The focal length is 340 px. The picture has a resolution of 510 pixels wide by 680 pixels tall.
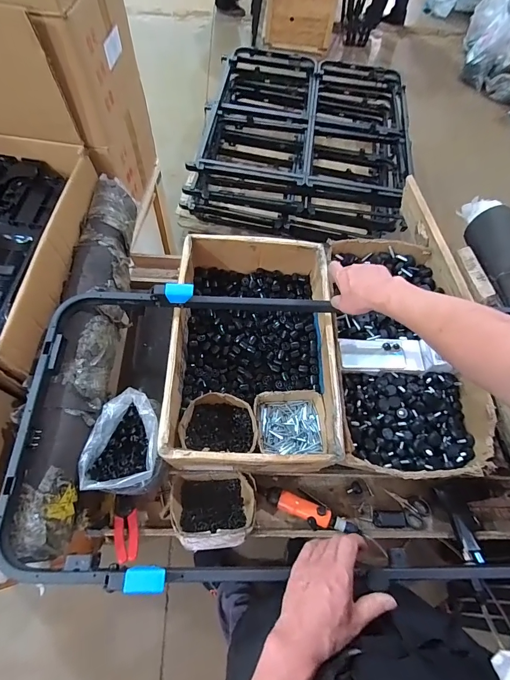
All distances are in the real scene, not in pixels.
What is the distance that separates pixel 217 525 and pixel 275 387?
0.321 metres

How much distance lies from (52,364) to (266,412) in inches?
17.83

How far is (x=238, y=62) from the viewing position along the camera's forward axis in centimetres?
208.5

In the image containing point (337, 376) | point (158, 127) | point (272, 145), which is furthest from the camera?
point (158, 127)

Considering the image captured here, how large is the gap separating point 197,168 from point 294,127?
676mm

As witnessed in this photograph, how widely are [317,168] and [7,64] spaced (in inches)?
63.04

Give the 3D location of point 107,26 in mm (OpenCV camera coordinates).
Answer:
(-334, -709, 776)

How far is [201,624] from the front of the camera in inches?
46.49

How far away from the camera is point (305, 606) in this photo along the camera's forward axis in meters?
0.435

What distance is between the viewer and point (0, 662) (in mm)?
1121

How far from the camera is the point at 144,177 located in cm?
112.8

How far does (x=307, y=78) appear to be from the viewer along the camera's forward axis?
2115 millimetres

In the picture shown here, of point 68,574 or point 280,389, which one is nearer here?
point 68,574

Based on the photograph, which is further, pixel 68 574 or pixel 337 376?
pixel 337 376

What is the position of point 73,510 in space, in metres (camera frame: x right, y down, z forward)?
(-0.324, 0.303, 0.611)

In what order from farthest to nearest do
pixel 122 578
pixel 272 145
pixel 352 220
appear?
pixel 272 145 > pixel 352 220 > pixel 122 578

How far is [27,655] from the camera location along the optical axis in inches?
44.59

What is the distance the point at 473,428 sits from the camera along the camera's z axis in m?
0.765

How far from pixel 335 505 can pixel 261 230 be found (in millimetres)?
1429

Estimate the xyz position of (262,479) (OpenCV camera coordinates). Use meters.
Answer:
(0.017, 0.329, 0.806)

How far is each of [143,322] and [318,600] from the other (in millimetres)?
767

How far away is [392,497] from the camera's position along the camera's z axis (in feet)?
2.652

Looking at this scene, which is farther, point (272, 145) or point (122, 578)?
point (272, 145)
